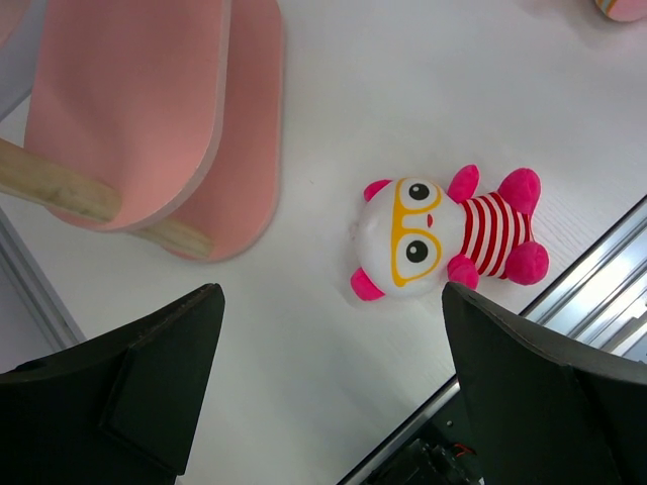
Comparing how far the spot at [623, 197] and the spot at [79, 35] are from the camera, the farther is the spot at [623, 197].
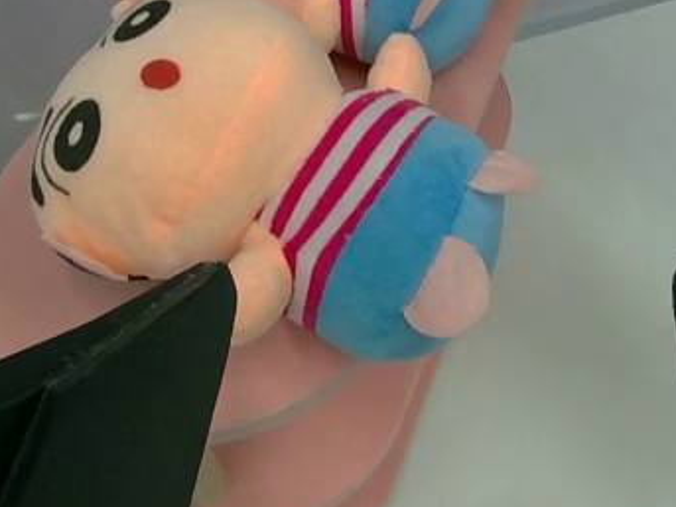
Comparing how far the spot at [93, 263] and the spot at [515, 292] are from the camera, the farther is the spot at [515, 292].
